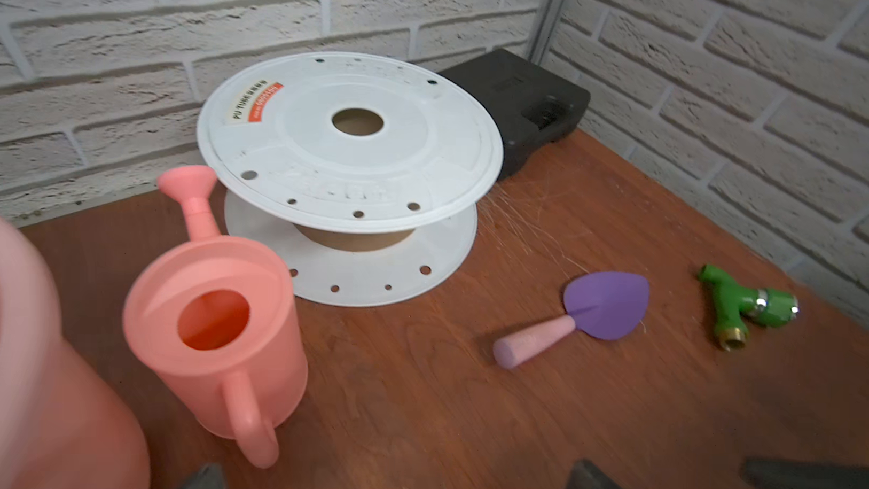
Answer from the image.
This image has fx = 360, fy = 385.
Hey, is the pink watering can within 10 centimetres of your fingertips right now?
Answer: No
